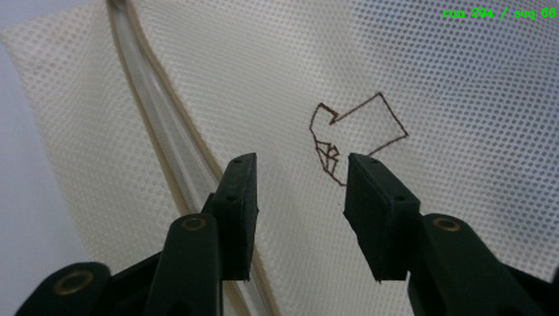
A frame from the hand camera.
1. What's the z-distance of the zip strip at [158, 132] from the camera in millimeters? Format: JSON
{"estimate_mm": 165}
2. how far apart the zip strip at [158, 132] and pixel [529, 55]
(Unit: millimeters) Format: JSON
{"estimate_mm": 232}
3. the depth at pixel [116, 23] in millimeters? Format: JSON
{"estimate_mm": 174}
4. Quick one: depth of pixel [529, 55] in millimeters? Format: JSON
{"estimate_mm": 178}
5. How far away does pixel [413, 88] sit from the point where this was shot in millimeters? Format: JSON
{"estimate_mm": 187}
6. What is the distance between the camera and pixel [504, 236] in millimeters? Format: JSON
{"estimate_mm": 180}
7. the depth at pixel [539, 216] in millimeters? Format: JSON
{"estimate_mm": 173}
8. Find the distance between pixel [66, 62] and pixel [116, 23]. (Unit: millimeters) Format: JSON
{"estimate_mm": 37}
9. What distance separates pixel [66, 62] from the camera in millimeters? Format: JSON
{"estimate_mm": 167}
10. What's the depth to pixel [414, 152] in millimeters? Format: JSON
{"estimate_mm": 186}
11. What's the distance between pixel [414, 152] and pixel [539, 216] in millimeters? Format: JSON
{"estimate_mm": 82}
